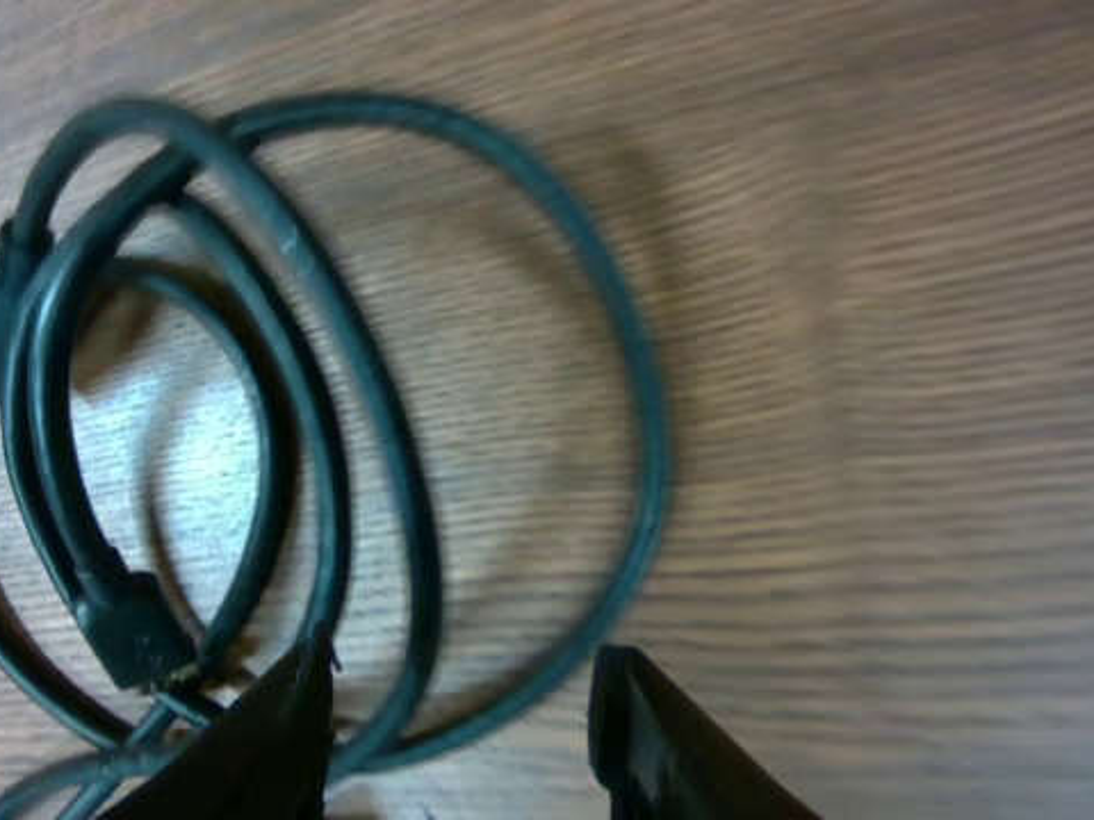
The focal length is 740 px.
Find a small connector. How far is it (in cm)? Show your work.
Position in the image: (142, 645)
Endpoints: (114, 597), (166, 686)
Apparent size = √((166 - 114)² + (686 - 597)²) = 103 px
Physical size ≈ 2.0 cm
Depth = focal length × physical size / apparent size = 740 × 2.0 / 103 = 14.4 cm
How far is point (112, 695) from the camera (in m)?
0.165
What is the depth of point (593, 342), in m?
0.131
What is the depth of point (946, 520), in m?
0.113
